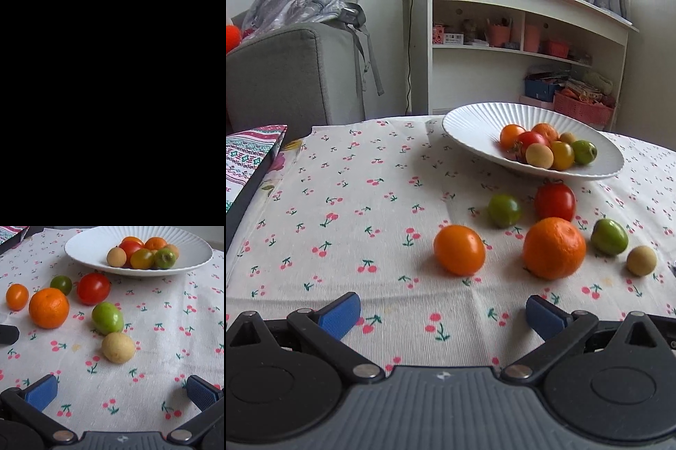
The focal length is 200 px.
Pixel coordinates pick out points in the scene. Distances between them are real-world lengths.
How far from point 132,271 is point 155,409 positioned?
0.417 ft

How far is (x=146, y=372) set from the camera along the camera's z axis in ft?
0.514

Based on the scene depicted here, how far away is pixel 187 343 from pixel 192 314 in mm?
47

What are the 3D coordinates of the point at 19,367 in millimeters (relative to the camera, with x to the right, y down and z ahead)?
(-83, 27, 165)

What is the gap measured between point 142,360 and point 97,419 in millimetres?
62

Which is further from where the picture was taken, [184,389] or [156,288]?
[156,288]

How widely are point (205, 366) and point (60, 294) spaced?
15.0 centimetres

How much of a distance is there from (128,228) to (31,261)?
0.622ft

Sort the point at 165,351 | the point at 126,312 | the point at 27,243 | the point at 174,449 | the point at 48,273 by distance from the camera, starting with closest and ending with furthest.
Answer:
1. the point at 174,449
2. the point at 165,351
3. the point at 126,312
4. the point at 48,273
5. the point at 27,243

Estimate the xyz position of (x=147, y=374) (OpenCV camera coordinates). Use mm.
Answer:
(28, 29, 155)

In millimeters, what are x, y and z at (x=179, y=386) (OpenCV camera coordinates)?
(52, 38, 146)

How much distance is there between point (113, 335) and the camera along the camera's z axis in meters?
0.160

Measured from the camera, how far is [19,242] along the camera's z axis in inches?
17.10

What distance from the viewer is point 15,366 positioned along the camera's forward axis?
0.544 feet

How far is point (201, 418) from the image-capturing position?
0.064 m

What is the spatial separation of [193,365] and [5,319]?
0.209 meters

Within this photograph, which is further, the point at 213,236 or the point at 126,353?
the point at 213,236

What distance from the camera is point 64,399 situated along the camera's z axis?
5.61 inches

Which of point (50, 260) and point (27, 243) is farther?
point (27, 243)

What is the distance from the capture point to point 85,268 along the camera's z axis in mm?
290

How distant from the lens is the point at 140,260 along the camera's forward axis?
233 millimetres

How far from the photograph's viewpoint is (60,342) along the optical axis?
0.184 m

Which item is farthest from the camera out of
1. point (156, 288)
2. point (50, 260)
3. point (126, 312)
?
point (50, 260)
